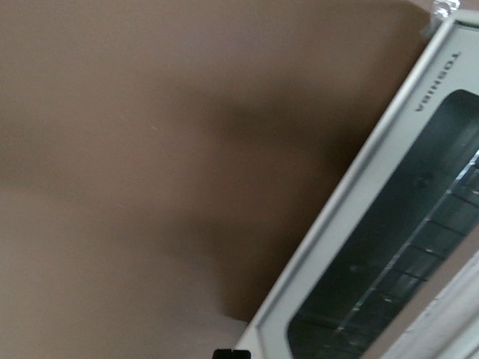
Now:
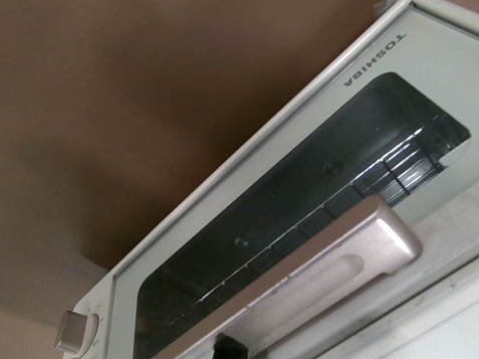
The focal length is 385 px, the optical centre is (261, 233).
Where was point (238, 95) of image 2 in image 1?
[321, 146]
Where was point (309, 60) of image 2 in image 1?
[374, 96]
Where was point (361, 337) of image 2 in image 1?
out of view
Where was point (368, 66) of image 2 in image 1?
[434, 88]
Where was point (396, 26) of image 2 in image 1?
[448, 46]
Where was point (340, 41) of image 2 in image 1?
[396, 71]
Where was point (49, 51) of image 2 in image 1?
[171, 165]
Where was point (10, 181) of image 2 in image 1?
[160, 271]
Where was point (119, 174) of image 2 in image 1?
[240, 240]
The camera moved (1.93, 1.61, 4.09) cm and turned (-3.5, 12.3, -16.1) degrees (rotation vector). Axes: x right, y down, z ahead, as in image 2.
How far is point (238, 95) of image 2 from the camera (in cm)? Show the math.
In image 1: (321, 146)
Lens distortion: small
Without the rotation = (321, 146) rotated by (3.5, -12.3, 16.1) degrees = (264, 131)
Shift in y = 131 - 95 = 36 px
Pixels from centre = 131 - 233 = -102 px
Depth = (focal length * move down - pixels from centre * move ahead) / shift = (385 * 1.61 - (-102) * 4.09) / 36 = (619.85 - (-417.18)) / 36 = 1037.03 / 36 = 28.8 cm
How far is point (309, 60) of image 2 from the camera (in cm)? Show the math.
In image 1: (374, 96)
Lens distortion: small
Without the rotation = (374, 96) rotated by (3.5, -12.3, 16.1) degrees = (326, 101)
Shift in y = 101 - 60 = 41 px
Pixels from centre = 101 - 233 = -132 px
Depth = (focal length * move down - pixels from centre * move ahead) / shift = (385 * 1.61 - (-132) * 4.09) / 41 = (619.85 - (-539.88)) / 41 = 1159.73 / 41 = 28.3 cm
